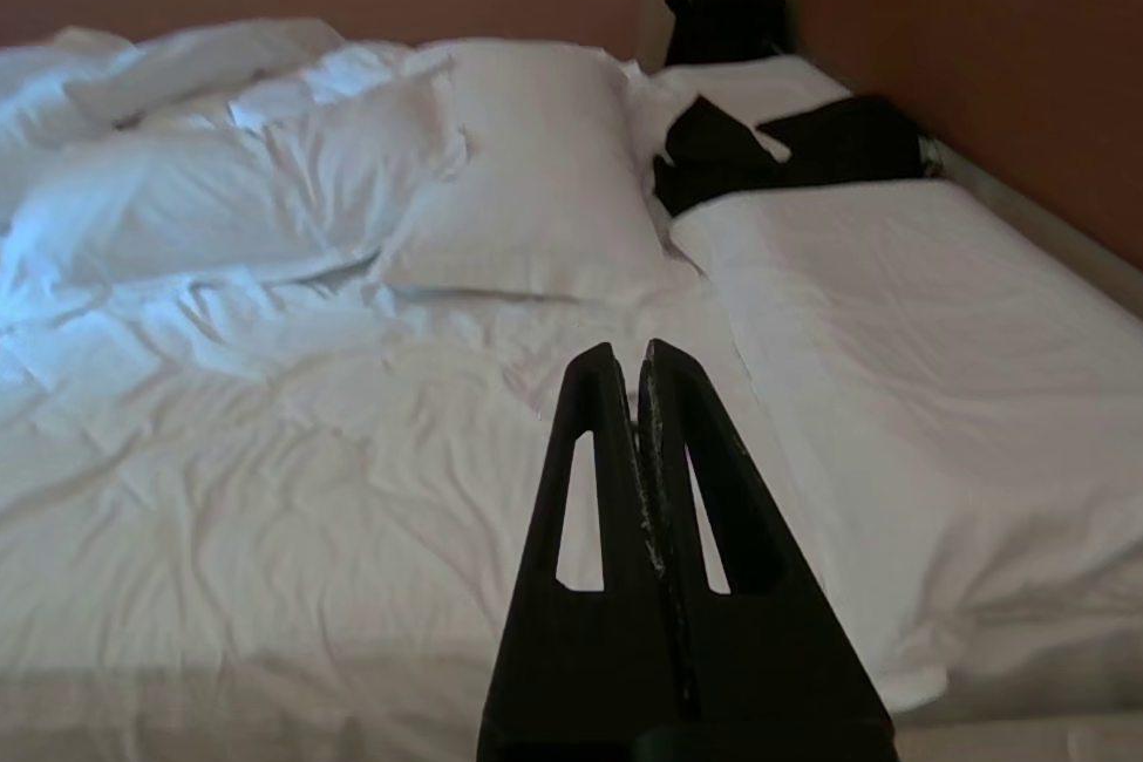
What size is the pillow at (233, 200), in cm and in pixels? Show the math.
Physical size ≈ 73.6 cm
Edge pixels: (4, 246), (463, 155)
Size in pixels = √((463 - 4)² + (246 - 155)²) = 468 px
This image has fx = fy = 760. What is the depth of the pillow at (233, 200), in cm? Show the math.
Depth = focal length × physical size / size in pixels = 760 × 73.6 / 468 = 119.5 cm
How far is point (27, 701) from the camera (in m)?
0.664
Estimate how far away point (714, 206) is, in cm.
119.1
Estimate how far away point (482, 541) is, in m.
0.731
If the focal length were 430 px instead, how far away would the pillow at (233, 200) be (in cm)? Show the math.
Depth = focal length × physical size / size in pixels = 430 × 73.6 / 468 = 67.6 cm
